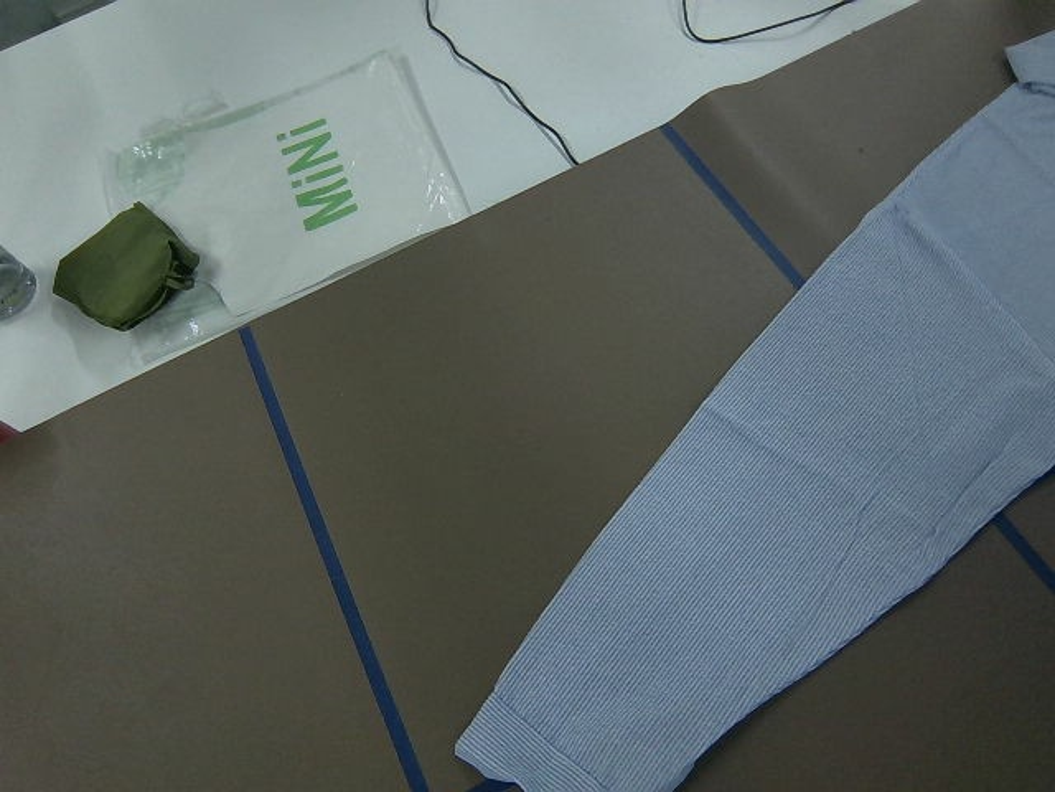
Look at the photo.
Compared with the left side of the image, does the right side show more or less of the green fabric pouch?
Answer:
less
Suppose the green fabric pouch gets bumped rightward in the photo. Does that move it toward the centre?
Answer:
yes
